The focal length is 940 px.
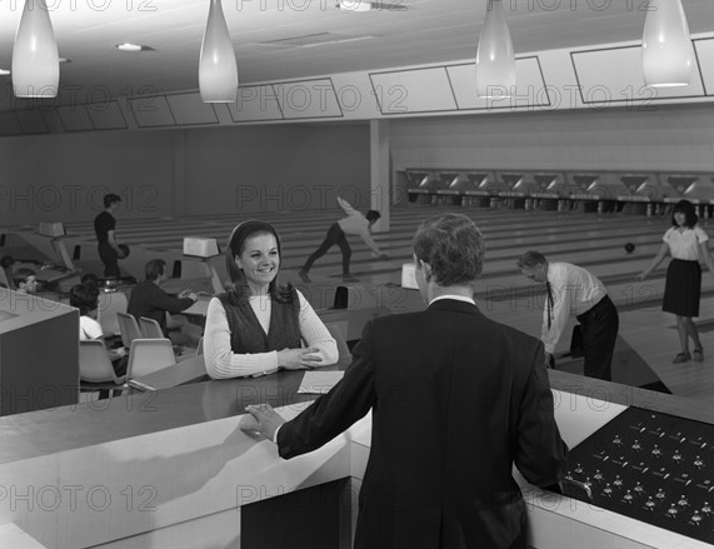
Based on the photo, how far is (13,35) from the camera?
744cm

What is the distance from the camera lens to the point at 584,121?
68.9ft

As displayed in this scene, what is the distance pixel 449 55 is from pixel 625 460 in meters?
7.54

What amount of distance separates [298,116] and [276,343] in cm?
997

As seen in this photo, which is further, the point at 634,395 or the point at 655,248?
the point at 655,248

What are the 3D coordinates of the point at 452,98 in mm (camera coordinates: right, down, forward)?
(1021, -1894, 10123)

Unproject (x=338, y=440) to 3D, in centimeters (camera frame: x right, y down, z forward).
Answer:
(-5, 47, 264)

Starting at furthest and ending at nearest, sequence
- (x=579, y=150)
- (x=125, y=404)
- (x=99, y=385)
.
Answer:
(x=579, y=150), (x=99, y=385), (x=125, y=404)

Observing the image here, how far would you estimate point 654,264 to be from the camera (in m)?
8.19

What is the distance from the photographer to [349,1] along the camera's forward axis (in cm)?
590

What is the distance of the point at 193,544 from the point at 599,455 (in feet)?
3.40

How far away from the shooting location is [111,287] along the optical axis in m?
9.32

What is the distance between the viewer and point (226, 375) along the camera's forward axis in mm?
2834

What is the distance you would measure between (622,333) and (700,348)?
0.92 meters

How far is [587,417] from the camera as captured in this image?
7.86ft

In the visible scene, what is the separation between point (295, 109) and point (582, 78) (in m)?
4.87

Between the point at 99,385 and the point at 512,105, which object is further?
the point at 512,105

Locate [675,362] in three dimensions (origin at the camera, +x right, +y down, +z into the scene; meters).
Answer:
(2.51, 0.69, 7.41)

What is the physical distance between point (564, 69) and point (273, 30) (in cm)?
295

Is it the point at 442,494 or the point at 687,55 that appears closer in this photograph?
the point at 442,494

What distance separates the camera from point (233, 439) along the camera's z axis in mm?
2409

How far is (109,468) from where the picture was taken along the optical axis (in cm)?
216

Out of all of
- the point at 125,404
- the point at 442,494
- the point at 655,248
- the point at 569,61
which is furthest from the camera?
the point at 655,248
